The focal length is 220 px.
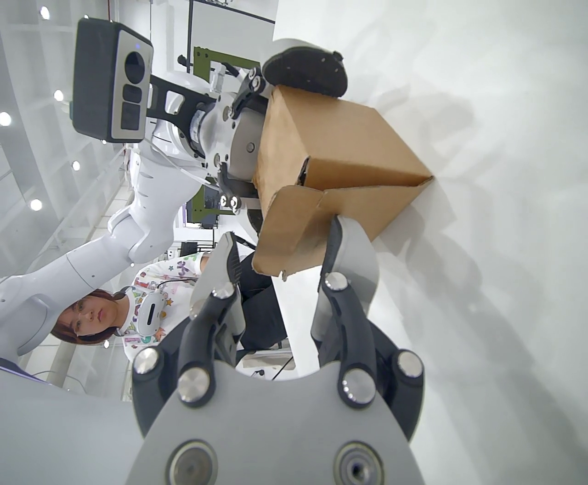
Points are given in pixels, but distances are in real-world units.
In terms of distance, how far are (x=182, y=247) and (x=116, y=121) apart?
437.8cm

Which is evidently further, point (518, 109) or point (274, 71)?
point (274, 71)

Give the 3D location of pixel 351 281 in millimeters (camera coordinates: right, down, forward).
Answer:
(24, 21, 89)

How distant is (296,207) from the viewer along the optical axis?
10.8cm

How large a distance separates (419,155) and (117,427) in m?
0.52

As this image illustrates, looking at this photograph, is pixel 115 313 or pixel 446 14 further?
pixel 115 313

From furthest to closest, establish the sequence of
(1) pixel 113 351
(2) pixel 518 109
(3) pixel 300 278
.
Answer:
(1) pixel 113 351
(3) pixel 300 278
(2) pixel 518 109

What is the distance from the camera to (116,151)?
511.3cm

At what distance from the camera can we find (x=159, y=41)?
3.79 m

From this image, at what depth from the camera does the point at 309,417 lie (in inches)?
2.02

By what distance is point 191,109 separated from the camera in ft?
0.66

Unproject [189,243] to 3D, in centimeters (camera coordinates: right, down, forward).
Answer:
(-196.7, 27.0, 410.3)

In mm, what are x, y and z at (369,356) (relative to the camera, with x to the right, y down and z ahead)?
(23, 38, 63)

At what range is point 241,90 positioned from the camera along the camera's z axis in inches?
6.04

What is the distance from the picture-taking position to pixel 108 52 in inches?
4.24

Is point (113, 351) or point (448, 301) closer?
point (448, 301)

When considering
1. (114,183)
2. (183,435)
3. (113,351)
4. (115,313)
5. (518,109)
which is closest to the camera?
(183,435)

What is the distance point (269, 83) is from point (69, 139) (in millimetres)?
5923

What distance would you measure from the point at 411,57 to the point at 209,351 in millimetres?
189

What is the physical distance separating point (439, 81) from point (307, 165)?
0.09 metres

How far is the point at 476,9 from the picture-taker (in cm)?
9.2

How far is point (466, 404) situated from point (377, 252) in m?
0.10

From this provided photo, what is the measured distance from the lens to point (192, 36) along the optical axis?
3.538ft
